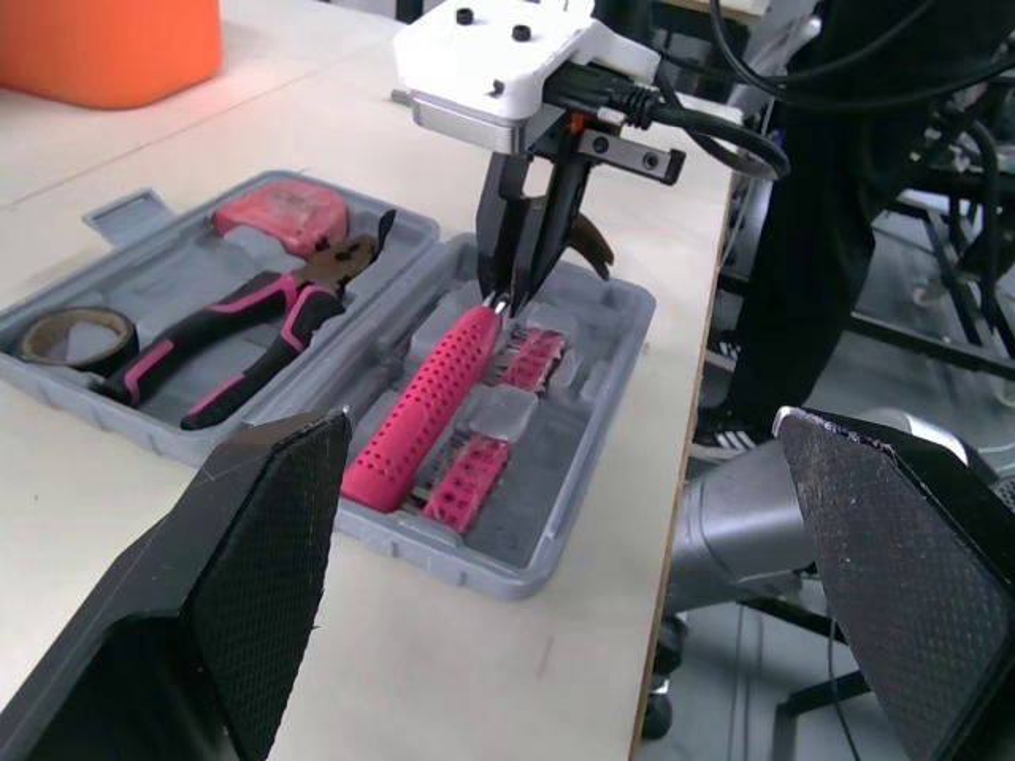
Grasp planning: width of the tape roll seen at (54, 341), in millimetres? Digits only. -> 43
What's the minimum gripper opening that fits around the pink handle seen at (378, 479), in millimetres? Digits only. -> 22
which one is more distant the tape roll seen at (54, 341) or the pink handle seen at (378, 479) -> tape roll
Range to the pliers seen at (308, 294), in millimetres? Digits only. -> 293
